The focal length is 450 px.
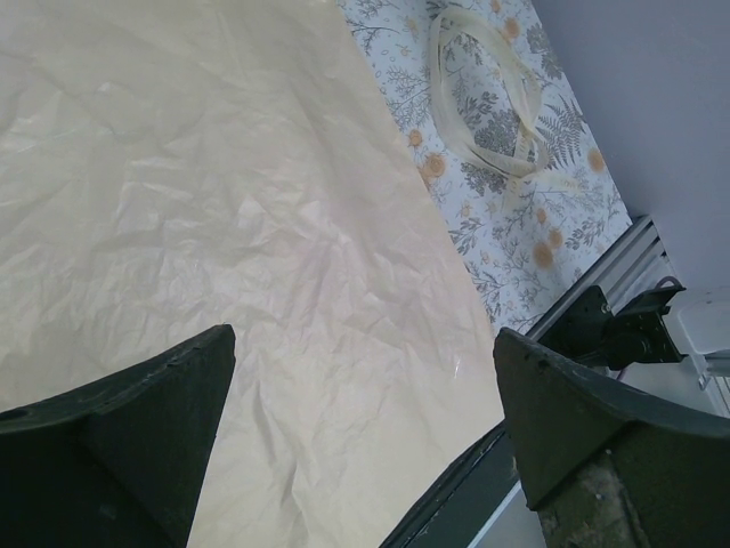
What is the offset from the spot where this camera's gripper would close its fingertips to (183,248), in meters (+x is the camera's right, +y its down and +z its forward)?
(-0.152, -0.044, 0.223)

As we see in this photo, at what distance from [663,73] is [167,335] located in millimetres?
730

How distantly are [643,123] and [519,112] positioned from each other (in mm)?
228

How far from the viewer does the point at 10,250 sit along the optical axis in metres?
0.31

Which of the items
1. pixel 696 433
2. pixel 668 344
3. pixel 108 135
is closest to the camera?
pixel 696 433

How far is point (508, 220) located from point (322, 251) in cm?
27.2

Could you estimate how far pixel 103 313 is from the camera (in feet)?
1.10

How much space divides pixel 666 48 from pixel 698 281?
1.276ft

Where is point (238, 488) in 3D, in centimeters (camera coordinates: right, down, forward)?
(-10.7, 17.5, 36.9)

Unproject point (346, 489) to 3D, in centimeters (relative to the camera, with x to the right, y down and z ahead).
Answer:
(-1.9, 19.7, 41.4)

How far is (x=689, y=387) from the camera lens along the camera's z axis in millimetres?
746

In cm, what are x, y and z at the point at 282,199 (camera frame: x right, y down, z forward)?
(-8.0, -7.5, 42.3)

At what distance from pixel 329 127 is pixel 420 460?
358mm

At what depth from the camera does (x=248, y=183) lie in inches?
16.05

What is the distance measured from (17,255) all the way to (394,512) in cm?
38.9

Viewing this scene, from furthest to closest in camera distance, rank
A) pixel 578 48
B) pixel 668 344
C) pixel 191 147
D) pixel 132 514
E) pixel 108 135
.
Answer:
pixel 578 48, pixel 668 344, pixel 191 147, pixel 108 135, pixel 132 514

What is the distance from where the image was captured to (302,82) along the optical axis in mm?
450

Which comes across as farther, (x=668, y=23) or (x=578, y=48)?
(x=578, y=48)

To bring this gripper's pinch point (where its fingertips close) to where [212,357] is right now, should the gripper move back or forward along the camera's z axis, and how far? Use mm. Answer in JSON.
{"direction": "back", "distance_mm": 21}

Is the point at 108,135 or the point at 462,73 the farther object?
the point at 462,73

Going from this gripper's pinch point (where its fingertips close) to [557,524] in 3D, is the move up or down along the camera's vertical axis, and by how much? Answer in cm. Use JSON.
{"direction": "down", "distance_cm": 3.6}

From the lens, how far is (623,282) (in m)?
0.69

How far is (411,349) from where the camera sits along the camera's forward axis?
1.543 feet

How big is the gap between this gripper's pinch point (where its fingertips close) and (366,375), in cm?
30.2

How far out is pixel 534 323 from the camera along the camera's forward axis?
57.7 cm

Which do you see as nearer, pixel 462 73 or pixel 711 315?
pixel 711 315

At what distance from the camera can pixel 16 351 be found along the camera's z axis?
309mm
